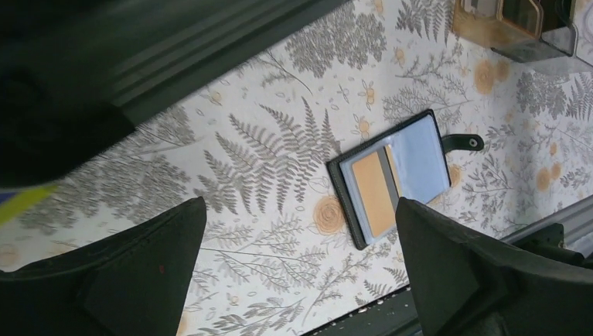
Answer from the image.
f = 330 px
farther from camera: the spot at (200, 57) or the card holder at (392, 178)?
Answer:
Looks like the card holder at (392, 178).
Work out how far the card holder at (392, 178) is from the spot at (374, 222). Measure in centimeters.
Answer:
5.1 cm or so.
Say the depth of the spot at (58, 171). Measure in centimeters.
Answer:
Looks like 9.5 cm.
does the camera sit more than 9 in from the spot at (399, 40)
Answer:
Yes
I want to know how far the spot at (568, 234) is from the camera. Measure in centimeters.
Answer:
The spot at (568, 234) sits about 56.9 cm away.
